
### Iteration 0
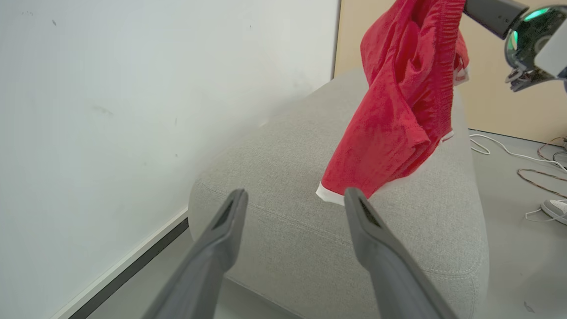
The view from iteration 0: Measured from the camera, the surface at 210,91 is 75.9 centimeters away.
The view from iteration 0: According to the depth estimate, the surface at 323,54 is 144.9 centimeters from the camera.

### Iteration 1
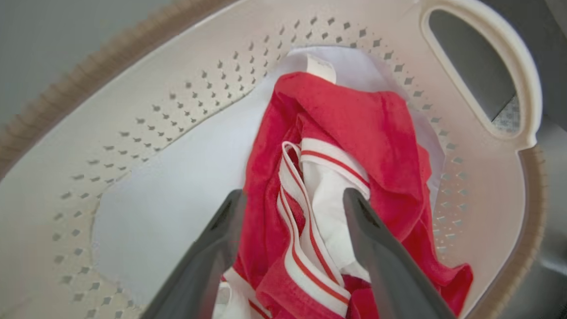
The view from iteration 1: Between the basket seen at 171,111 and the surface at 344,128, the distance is 12.9 centimeters.
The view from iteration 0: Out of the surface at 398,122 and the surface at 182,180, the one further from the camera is the surface at 182,180.
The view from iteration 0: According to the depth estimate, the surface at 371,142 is 26.7 centimeters from the camera.
